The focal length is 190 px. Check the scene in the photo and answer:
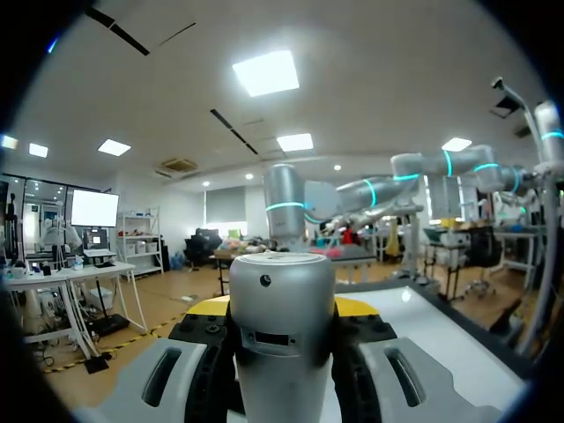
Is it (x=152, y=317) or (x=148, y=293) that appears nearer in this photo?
(x=152, y=317)

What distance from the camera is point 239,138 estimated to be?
2.99 m

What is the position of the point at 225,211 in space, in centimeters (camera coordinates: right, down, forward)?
(-180.2, -17.2, 530.7)

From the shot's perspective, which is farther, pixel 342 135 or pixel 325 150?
pixel 325 150

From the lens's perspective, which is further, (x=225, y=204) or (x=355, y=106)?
(x=225, y=204)

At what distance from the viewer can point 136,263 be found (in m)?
3.33

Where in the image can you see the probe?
(282, 327)

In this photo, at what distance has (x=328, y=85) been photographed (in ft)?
5.83

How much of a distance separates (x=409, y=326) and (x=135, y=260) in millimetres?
5020

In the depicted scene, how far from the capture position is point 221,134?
9.027 feet

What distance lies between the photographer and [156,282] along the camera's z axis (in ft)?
9.91

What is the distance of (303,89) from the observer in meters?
1.86

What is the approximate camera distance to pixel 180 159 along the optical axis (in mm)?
3402

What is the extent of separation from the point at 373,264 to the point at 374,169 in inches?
99.39

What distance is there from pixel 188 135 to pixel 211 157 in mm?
1063

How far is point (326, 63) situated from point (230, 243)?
7.846ft

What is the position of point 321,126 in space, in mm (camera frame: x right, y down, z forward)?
(567, -1488, 2750)

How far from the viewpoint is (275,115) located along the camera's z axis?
2.42 metres
